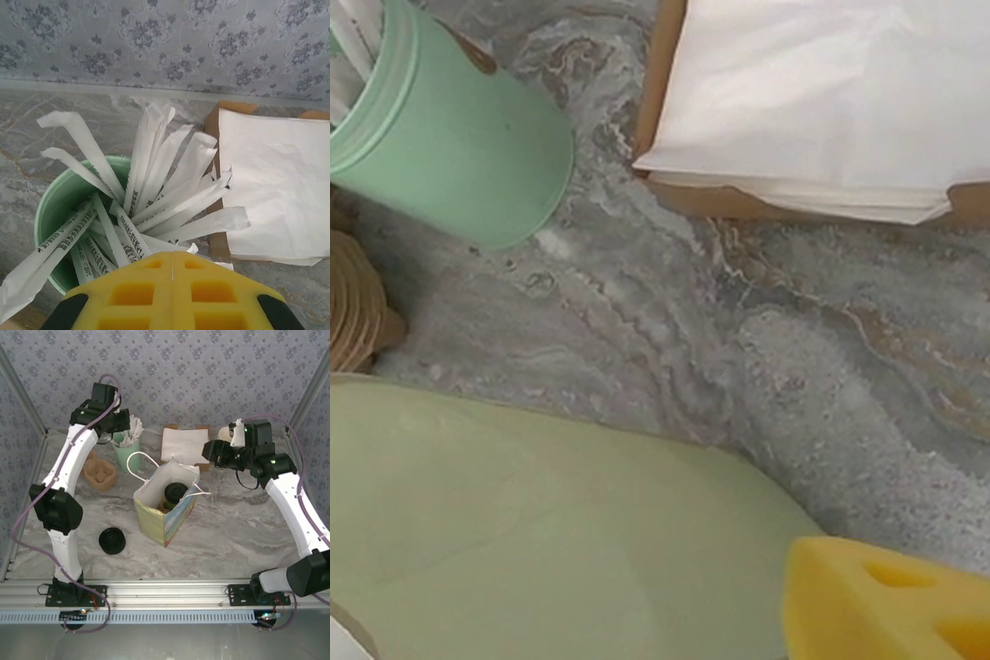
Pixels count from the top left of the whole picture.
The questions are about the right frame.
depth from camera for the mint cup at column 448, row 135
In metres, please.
0.409 metres
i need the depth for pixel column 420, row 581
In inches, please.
6.7 inches
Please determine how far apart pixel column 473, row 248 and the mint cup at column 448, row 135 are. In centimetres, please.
12.3 centimetres
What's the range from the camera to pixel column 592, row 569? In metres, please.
0.193 metres
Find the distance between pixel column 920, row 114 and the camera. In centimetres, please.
35.1 centimetres
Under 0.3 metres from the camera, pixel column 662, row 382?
Nope
